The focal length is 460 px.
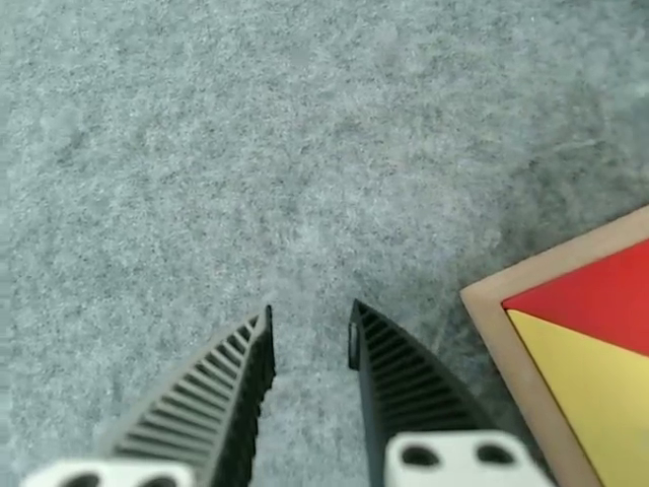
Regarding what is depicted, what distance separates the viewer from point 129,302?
0.625ft

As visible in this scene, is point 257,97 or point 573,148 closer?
point 573,148

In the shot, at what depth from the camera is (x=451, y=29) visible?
18.6 cm

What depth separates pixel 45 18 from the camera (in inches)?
9.48

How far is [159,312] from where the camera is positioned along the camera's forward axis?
0.186m

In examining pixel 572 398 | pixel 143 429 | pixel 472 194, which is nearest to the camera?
pixel 143 429

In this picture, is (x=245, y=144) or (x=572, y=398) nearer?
(x=572, y=398)

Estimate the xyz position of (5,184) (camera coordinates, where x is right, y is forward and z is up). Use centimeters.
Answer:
(-15.4, 22.0, 3.3)

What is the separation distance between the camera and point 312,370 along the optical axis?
16.7 cm

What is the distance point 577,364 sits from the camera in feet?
0.476

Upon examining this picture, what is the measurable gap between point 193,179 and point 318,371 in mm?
99

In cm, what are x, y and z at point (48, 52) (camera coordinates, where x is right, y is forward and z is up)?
(-14.3, 23.5, 10.3)

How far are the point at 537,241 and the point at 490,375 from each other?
49 millimetres

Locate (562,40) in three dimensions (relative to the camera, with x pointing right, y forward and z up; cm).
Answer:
(8.9, 17.3, 8.0)

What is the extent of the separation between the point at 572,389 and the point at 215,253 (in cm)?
13.7

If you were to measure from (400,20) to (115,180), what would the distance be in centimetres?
14.3

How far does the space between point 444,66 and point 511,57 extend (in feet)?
0.082

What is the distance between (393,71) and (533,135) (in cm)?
6.1

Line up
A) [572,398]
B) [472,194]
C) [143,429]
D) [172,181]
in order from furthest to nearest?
1. [172,181]
2. [472,194]
3. [572,398]
4. [143,429]

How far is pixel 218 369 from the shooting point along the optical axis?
0.331 ft

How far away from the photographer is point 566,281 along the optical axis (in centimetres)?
15.2

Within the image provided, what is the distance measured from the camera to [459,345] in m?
0.157

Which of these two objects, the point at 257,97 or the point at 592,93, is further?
the point at 257,97
